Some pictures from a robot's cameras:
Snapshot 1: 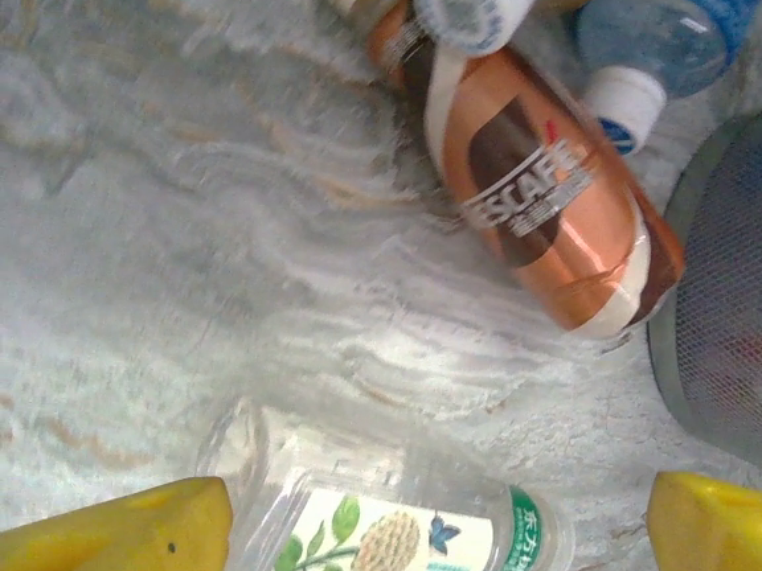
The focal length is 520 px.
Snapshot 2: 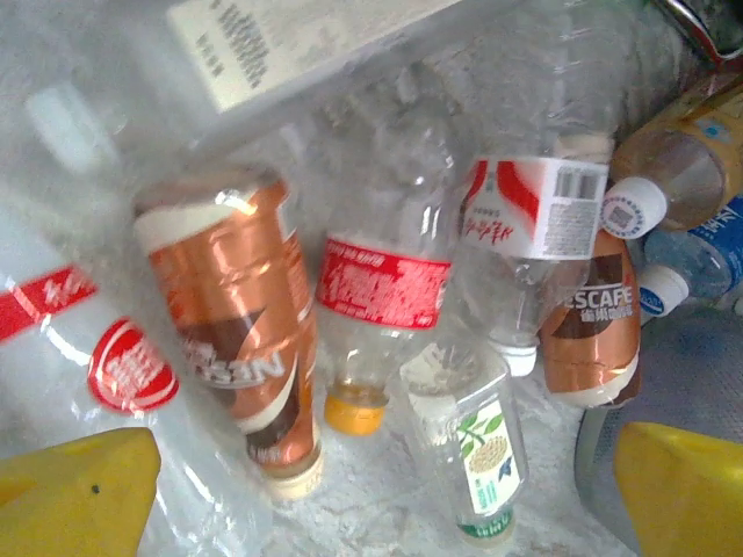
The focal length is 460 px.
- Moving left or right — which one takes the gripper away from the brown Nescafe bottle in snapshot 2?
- right
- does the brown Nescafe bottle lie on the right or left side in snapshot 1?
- right
